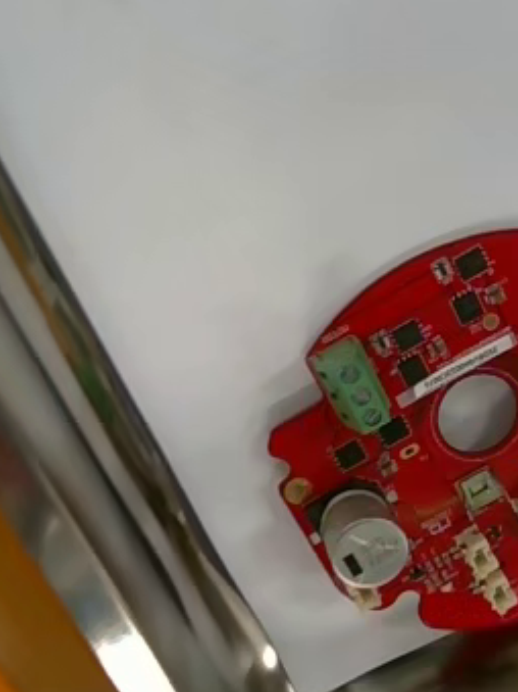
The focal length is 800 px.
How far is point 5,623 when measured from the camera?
0.590 ft

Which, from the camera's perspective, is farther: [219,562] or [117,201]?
[219,562]

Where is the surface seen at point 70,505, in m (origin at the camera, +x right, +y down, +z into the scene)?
(-0.034, 0.029, 0.143)

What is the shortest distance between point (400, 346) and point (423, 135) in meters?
0.042

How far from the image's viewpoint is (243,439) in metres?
0.173

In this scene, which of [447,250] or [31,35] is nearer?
[31,35]

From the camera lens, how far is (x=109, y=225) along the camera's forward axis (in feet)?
0.504

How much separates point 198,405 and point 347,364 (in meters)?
0.033

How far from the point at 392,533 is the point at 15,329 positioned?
0.272 feet

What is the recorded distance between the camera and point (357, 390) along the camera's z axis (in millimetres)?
160

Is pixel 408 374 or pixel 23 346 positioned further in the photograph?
pixel 408 374

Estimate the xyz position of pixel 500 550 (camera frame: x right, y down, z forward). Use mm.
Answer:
(55, 47, 181)

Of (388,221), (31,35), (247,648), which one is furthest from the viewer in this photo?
(247,648)

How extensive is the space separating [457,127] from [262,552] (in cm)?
10.1

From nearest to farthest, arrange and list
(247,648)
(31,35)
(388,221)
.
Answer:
(31,35)
(388,221)
(247,648)

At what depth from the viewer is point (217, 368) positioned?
16.6cm

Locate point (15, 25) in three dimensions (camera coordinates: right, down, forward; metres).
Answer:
(-0.042, -0.055, 0.140)

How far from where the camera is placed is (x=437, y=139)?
158 millimetres

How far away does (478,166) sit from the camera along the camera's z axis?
0.161 meters

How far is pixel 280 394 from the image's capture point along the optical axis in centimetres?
17.1

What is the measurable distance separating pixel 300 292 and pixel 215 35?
5.0 cm

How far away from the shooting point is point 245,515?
0.180 metres
